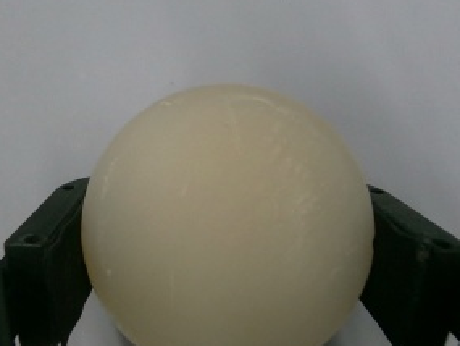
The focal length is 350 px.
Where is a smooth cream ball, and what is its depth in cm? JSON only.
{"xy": [228, 227], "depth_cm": 6.8}
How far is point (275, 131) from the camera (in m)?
0.07
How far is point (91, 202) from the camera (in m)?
0.08
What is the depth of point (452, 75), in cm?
11.7
